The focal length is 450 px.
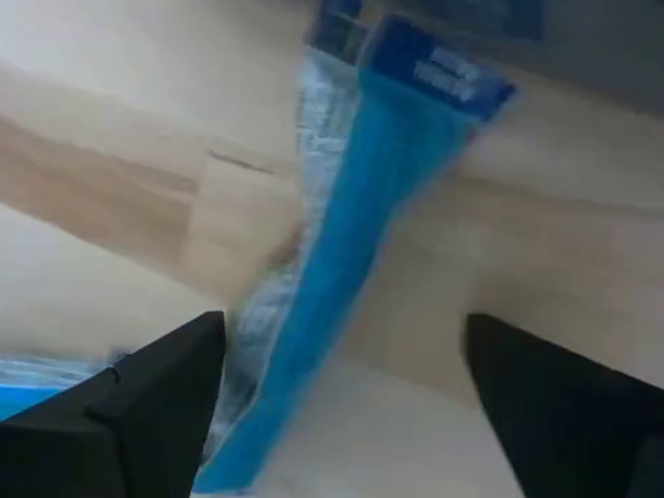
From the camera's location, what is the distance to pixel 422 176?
0.103 m

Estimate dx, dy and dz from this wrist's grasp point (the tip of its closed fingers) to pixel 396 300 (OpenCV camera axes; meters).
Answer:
(0.012, -0.006, 0.004)

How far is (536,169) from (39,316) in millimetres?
156

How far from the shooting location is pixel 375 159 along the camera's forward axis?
3.98 inches

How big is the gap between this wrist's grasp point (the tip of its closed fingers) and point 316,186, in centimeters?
3.6

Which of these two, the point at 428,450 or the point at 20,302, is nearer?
the point at 428,450

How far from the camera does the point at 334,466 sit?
0.124 metres

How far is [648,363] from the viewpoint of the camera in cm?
10.0

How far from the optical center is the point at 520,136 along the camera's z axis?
10.0 cm

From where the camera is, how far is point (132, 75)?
0.404 feet

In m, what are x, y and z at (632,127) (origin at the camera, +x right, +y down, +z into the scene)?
(0.061, -0.025, 0.095)

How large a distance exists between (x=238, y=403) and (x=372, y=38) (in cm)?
9.9

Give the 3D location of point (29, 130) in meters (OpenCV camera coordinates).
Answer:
(-0.096, -0.038, 0.136)

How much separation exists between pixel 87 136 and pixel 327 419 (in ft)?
0.355

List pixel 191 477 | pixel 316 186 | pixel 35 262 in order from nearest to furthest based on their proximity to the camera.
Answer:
pixel 191 477 < pixel 316 186 < pixel 35 262

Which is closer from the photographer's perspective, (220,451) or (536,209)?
(536,209)

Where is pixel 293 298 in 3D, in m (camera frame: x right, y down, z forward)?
(-0.010, 0.012, 0.111)

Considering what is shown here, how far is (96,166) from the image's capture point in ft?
0.430

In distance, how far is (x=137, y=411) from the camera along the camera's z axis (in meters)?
0.061

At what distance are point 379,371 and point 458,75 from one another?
2.87 inches

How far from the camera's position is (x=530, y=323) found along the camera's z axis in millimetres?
106

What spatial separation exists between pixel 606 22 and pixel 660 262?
0.050m

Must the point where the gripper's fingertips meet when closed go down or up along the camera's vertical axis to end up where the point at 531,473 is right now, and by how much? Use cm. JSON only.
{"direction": "down", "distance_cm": 2.2}

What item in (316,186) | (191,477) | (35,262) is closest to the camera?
(191,477)

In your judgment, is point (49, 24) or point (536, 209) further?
point (49, 24)

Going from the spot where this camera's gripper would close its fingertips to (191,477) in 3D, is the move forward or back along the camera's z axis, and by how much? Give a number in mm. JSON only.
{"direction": "back", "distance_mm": 26}

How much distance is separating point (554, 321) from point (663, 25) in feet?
0.206
